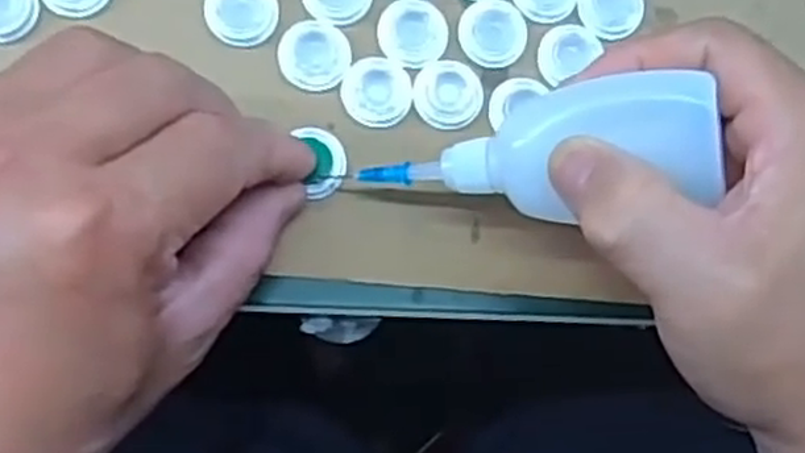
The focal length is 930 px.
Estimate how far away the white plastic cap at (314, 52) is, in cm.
30.3
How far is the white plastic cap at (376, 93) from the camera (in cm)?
30.6
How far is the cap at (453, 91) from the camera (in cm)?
30.8
